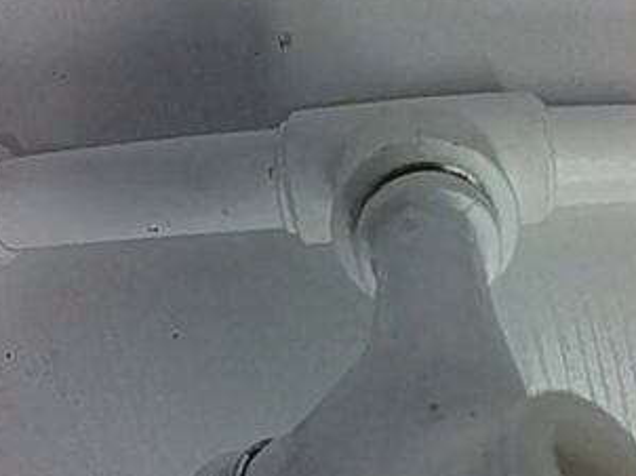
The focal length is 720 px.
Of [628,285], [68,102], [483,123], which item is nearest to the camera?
[483,123]

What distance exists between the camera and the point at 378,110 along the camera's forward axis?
16.2 centimetres

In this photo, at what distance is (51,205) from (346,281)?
0.082 m

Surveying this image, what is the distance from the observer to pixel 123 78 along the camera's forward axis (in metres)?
0.205

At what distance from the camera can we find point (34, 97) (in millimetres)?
209

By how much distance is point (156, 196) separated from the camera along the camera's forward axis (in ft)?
0.578

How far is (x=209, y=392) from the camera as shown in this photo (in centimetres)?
20.0

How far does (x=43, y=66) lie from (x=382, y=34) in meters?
0.104

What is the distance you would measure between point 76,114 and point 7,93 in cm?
2.7

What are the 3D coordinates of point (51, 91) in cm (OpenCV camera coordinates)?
(-8.2, -4.5, 20.8)

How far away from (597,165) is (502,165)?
2.7 cm

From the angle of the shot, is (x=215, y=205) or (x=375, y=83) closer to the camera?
(x=215, y=205)

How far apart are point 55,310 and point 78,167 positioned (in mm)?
50

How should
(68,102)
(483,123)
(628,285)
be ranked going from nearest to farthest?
1. (483,123)
2. (628,285)
3. (68,102)

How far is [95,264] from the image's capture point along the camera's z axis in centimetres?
20.5

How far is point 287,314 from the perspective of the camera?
19.8 centimetres

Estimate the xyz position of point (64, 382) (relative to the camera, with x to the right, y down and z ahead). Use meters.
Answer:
(-0.078, 0.042, 0.206)

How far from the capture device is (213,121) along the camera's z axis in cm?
20.2

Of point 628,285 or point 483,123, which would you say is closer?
point 483,123

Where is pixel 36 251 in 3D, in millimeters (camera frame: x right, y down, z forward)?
(-86, 3, 208)

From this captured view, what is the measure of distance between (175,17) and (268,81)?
35 millimetres

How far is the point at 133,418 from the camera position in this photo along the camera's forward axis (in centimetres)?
20.3
